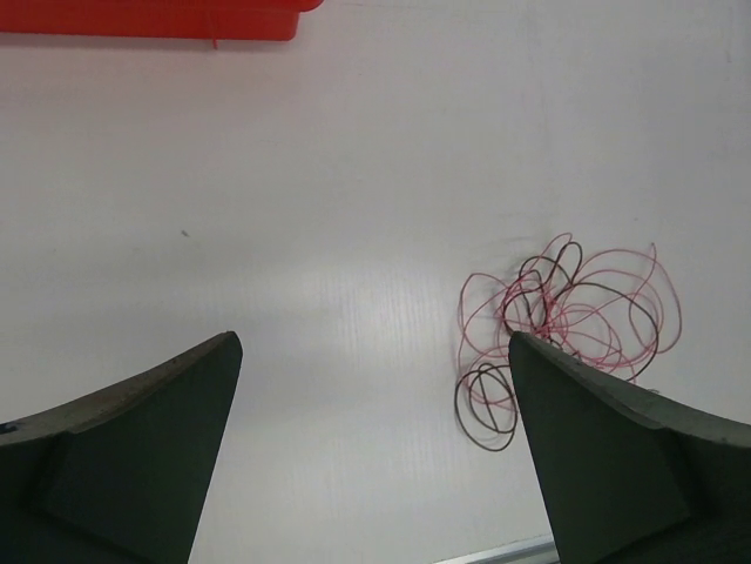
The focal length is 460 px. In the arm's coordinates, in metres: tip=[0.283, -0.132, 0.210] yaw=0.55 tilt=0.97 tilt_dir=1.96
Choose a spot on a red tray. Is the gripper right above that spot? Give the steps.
Red tray: at (266, 20)
Where the gripper would land: (301, 332)
Offset right in the image ≈ -0.028 m
Offset up in the image ≈ 0.212 m
Image right, in the arm's axes = (cos(yaw), sin(yaw)) = (cos(0.55), sin(0.55)) = (0.853, 0.523)
Image up, in the arm's axes = (-sin(yaw), cos(yaw)) = (-0.523, 0.853)
Move = offset right * image right + offset up * image up = -0.028 * (0.853, 0.523) + 0.212 * (-0.523, 0.853) = (-0.135, 0.166) m
Goal = tip + move = (0.283, -0.132) + (-0.135, 0.166) = (0.148, 0.034) m
Distance to move = sqrt((-0.135)^2 + 0.166^2) = 0.214 m
Lined up (within 0.02 m)? 0.214 >= 0.02, so no
